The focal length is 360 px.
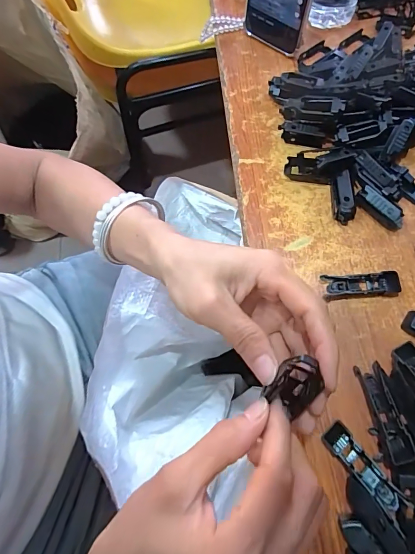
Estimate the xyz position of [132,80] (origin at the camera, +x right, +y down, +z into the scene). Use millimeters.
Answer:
(-145, -388, 672)

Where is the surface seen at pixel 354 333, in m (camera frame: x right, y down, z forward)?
(0.128, 0.045, 0.307)

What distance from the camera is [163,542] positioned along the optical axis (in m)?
0.179

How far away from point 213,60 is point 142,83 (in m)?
0.150

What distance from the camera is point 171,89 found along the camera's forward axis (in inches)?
27.97

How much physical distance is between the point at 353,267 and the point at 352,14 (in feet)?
1.102

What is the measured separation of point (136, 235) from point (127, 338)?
17.3 centimetres

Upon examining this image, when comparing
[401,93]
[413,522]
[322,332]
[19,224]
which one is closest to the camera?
[322,332]

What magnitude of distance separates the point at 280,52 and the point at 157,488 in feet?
1.401

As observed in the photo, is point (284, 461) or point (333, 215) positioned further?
point (333, 215)

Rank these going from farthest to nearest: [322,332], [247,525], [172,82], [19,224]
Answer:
1. [19,224]
2. [172,82]
3. [322,332]
4. [247,525]

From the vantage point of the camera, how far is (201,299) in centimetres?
21.6

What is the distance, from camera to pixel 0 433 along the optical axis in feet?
1.040

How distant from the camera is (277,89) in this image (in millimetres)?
360

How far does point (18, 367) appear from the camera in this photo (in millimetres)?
340

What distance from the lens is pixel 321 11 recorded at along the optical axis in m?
0.374

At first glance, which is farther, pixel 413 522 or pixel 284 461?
pixel 413 522

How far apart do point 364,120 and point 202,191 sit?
21.3cm

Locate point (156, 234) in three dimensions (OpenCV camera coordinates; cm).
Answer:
(-3.3, -3.4, 26.5)

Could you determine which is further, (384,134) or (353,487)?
(384,134)

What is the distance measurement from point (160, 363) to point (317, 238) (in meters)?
0.248

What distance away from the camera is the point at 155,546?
0.587ft

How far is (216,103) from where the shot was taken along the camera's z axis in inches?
29.70
